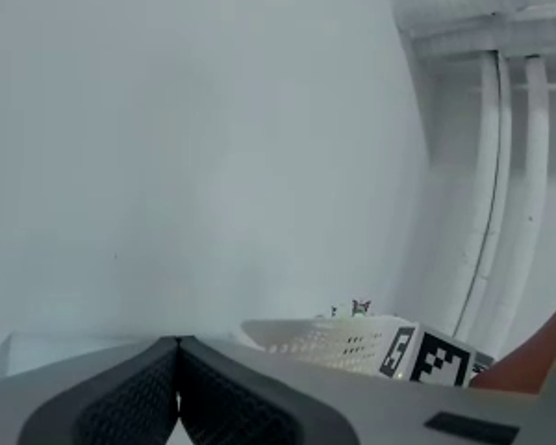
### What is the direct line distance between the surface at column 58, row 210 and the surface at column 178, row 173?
23.8 centimeters.

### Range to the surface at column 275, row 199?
70.5 centimeters.

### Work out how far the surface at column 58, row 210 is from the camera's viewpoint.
36.6 centimeters.

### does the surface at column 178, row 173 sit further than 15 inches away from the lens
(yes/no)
Yes.

